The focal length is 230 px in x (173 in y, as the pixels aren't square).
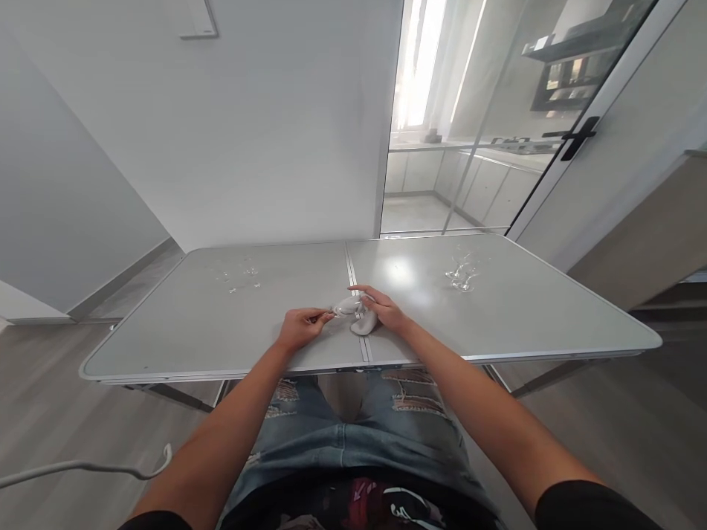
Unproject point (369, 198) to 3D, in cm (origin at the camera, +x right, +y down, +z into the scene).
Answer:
(4.8, -27.9, 74.5)

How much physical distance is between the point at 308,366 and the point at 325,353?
0.155ft

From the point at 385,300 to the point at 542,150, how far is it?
235.9 centimetres

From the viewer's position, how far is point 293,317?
45.8 cm

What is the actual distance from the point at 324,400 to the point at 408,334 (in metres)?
0.306

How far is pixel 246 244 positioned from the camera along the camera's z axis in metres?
0.723

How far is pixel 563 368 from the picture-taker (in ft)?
2.270

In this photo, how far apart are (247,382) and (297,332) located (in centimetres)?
13.3

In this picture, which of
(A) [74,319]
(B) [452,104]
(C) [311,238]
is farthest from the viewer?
(B) [452,104]

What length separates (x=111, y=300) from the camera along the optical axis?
1.635 metres

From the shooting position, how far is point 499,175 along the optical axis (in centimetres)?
196.2

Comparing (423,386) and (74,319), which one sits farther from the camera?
(74,319)

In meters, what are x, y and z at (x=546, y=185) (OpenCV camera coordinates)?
(0.826, -0.454, 1.071)

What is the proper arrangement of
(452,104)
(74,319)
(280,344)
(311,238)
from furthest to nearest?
(452,104)
(74,319)
(311,238)
(280,344)

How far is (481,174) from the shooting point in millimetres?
2126

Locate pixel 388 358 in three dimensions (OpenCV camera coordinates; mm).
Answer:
(70, 252, 471)

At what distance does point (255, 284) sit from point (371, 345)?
0.395 metres

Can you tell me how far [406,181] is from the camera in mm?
2943

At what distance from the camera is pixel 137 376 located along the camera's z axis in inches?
17.90

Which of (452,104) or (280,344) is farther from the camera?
(452,104)

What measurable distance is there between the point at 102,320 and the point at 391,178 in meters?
3.219

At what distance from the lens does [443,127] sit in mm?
2536

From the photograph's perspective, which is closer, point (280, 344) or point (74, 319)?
point (280, 344)
